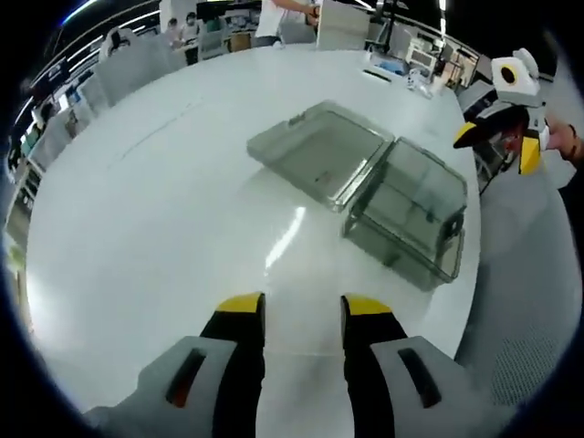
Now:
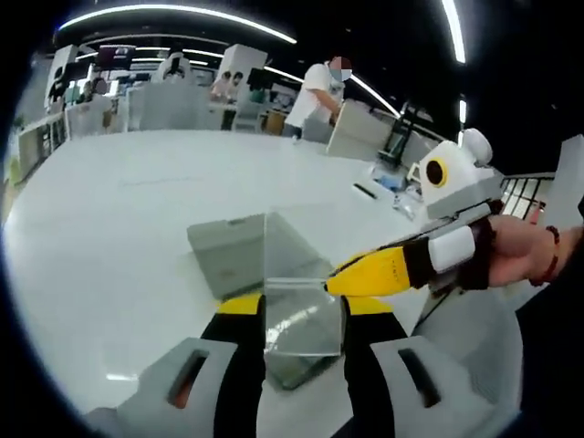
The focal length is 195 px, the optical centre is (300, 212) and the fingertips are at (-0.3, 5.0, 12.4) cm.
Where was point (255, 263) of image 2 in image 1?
[340, 155]
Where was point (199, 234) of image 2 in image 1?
[263, 145]
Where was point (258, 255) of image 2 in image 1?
[338, 146]
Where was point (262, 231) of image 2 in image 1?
[326, 120]
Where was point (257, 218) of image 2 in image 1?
[316, 109]
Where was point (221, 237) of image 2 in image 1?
[287, 141]
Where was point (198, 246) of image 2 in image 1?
[269, 158]
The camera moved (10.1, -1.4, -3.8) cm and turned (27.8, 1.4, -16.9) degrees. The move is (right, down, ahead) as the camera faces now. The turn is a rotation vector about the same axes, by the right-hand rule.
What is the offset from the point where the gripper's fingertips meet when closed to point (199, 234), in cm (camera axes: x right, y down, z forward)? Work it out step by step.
In image 1: (263, 145)
Lens distortion: too large to triangulate
Depth by eye ≈ 24.5 cm
Right of the camera ≈ -14.2 cm
Down from the camera ≈ 3.0 cm
Offset = (right, down, depth) - fingertips = (-14.2, 3.0, 24.5) - (-0.3, 5.0, 12.4) = (-13.9, -2.0, 12.1) cm
Between the fingers? no
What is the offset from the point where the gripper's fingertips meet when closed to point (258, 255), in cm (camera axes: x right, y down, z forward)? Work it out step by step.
In image 1: (338, 146)
Lens distortion: small
With the camera's turn undone = (338, 146) rotated by (-27.8, -1.4, 16.9) degrees = (335, 255)
Shift in x = 335 - 258 = 77 px
Pixels from centre = 335 - 300 = 35 px
Depth = (focal length * move right - pixels from centre * move ahead) / shift = (195 * 10.1 - 35 * (-3.8)) / 77 = (1969.5 - (-133)) / 77 = 2102.5 / 77 = 27.3 cm
Right of the camera ≈ -6.1 cm
Down from the camera ≈ 6.2 cm
Offset = (right, down, depth) - fingertips = (-6.1, 6.2, 27.3) - (-0.3, 5.0, 12.4) = (-5.8, 1.2, 14.9) cm
Between the fingers? no
